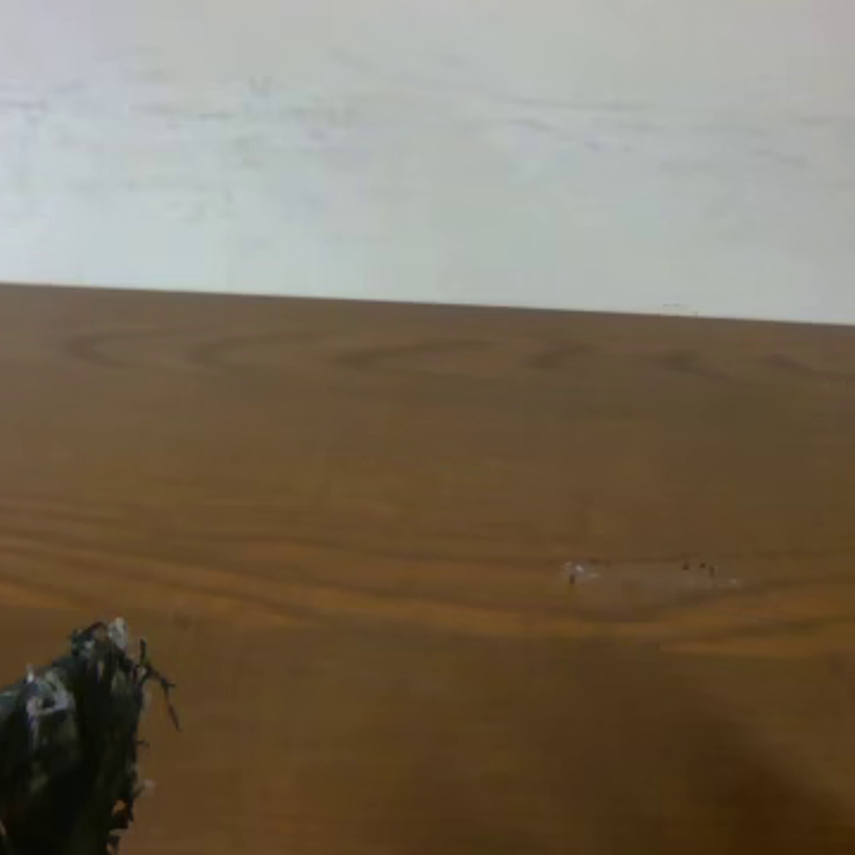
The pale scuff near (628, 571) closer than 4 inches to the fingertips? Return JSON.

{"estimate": false}

